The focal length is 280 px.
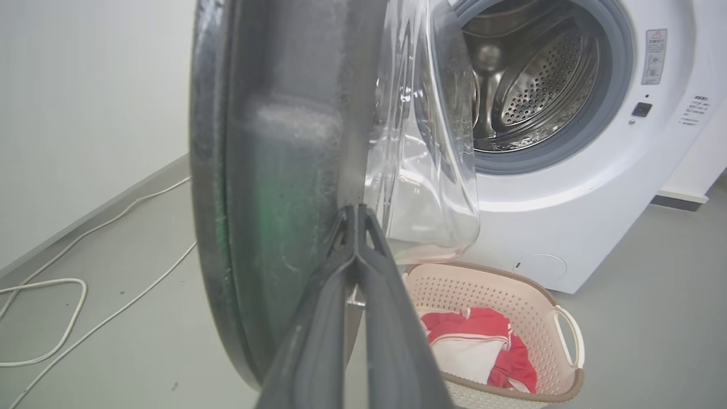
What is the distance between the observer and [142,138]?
892 mm

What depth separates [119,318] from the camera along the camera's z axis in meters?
0.62

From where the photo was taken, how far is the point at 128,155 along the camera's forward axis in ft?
2.82

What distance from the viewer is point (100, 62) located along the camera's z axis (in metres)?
0.72

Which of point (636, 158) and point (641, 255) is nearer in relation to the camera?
point (636, 158)

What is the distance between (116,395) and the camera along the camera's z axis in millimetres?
501

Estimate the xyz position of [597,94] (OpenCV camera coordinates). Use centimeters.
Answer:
(40.8, -17.7, 46.3)

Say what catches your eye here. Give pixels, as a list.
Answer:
- door [272, 170]

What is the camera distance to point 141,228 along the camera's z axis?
0.87 meters

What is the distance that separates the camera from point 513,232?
24.55 inches

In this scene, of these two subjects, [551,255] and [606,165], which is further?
[551,255]

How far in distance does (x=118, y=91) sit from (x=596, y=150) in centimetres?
119.4

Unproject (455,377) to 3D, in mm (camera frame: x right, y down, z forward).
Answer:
(142, 269, 408)

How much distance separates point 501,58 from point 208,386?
106.0cm

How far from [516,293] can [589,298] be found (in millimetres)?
313

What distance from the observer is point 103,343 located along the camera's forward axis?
576 millimetres

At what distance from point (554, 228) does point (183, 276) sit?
2.970 ft

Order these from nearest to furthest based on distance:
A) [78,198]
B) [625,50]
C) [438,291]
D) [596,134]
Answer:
[625,50]
[596,134]
[438,291]
[78,198]
